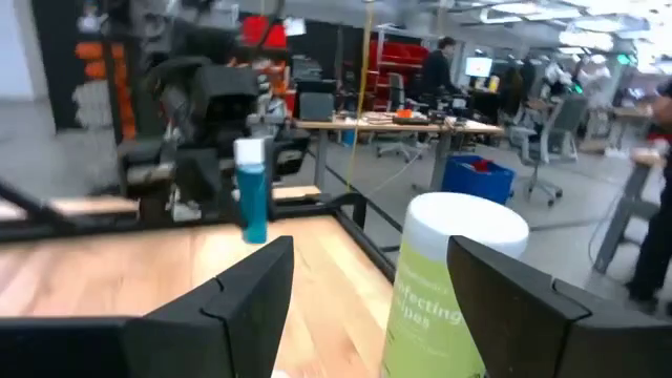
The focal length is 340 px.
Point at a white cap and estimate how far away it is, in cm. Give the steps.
Pixel: (248, 146)
Opposite edges: (234, 152), (263, 150)
Span in pixels = √((263 - 234)² + (152 - 150)²) = 29 px
Physical span ≈ 2.4 cm
Depth = focal length × physical span / span in pixels = 340 × 2.4 / 29 = 28.1 cm
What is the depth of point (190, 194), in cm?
30.4
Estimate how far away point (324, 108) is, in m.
2.337
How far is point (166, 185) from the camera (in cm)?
31.4
